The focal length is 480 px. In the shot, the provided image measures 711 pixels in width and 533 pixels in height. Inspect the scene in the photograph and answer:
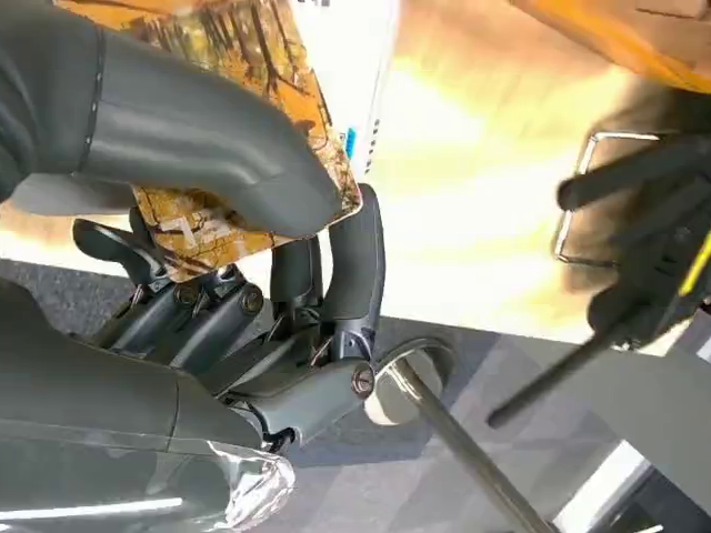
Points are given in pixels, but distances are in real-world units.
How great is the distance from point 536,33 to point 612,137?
0.316ft

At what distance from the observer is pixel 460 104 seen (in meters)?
0.22

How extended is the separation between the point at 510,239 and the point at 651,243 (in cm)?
7.8

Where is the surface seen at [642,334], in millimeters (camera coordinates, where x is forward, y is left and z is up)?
(302, -174, -42)

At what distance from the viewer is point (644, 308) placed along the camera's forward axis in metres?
0.30

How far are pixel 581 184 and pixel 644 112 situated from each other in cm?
18.2

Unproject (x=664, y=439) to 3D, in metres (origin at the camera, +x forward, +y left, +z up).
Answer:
(0.888, -0.553, -0.310)

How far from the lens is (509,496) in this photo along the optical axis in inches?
51.60

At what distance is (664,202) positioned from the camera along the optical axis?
271 millimetres

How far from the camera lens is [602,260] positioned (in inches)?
13.45

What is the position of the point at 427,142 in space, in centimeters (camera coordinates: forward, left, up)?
(22.3, -3.2, 5.7)

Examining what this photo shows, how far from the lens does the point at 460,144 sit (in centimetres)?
23.5

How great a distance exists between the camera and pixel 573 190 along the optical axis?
0.520 feet

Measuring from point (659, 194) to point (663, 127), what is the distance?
0.06 metres

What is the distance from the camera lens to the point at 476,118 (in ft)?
0.76

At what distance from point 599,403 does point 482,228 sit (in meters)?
0.89

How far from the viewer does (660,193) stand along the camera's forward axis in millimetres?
278
